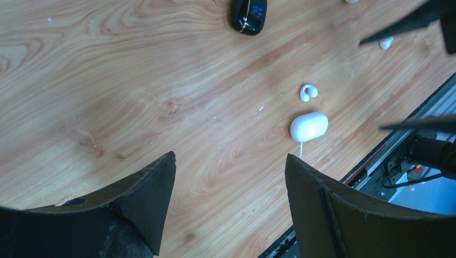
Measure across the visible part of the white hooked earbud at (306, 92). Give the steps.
Real size ≈ 2.9 cm
Edges: (299, 96), (316, 87)
Size in pixels = √((316 − 299)² + (96 − 87)²) = 19 px
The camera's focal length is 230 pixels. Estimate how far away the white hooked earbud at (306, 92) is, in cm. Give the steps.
Distance = focal length × real size / size in pixels = 230 × 2.9 / 19 = 35.1 cm
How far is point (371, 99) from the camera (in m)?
0.435
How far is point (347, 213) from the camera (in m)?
0.070
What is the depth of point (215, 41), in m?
0.275
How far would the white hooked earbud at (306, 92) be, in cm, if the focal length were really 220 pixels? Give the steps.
Distance = focal length × real size / size in pixels = 220 × 2.9 / 19 = 33.6 cm
